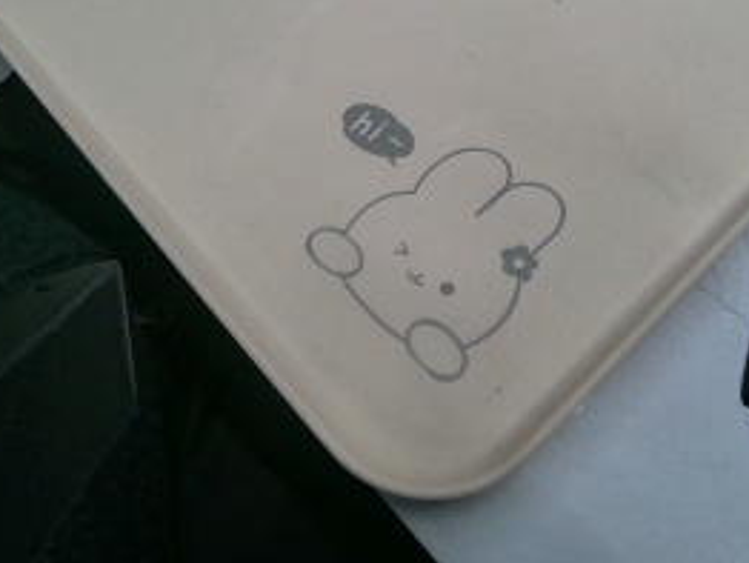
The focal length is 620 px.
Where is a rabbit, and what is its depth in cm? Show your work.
Position in the image: (433, 258)
Edges: (373, 318), (510, 181)
Apparent size = √((510 − 373)² + (318 − 181)²) = 194 px
True size ≈ 6.5 cm
Depth = focal length × true size / apparent size = 620 × 6.5 / 194 = 20.8 cm
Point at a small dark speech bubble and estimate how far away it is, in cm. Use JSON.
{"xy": [375, 130], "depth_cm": 22.7}
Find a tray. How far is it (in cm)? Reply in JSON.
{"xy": [204, 75], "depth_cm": 25.4}
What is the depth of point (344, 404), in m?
0.18
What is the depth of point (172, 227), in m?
0.22
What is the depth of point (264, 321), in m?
0.20
